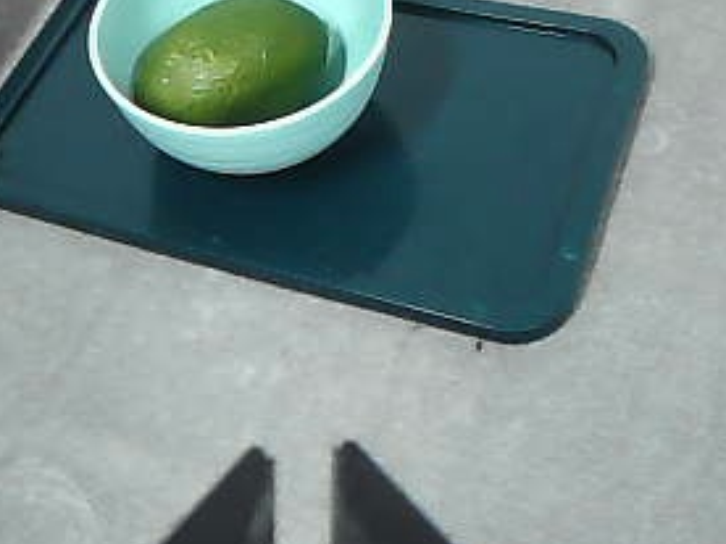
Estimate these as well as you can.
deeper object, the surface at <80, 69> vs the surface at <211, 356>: the surface at <80, 69>
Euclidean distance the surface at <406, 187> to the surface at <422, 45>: 7.9 centimeters
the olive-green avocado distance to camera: 45.1 centimeters
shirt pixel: no shirt visible
